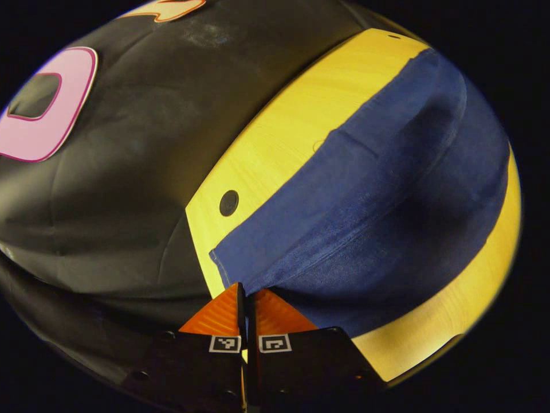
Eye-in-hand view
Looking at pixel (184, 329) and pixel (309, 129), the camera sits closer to pixel (184, 329).
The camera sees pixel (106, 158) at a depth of 6in.
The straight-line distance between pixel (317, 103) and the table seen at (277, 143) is 3in.
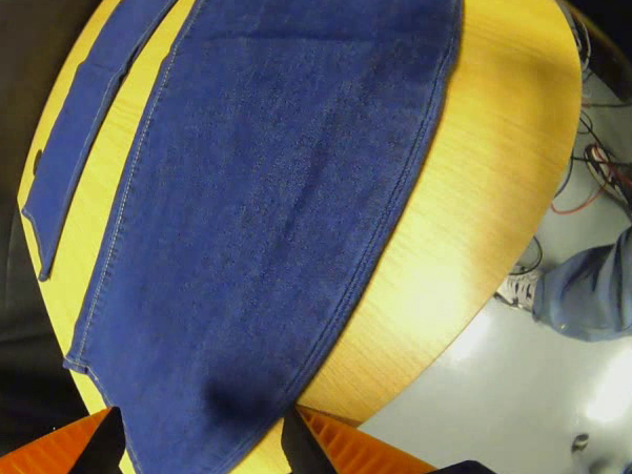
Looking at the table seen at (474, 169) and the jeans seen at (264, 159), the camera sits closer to the table.
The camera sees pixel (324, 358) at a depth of 5in.
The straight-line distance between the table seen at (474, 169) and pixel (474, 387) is 3in.
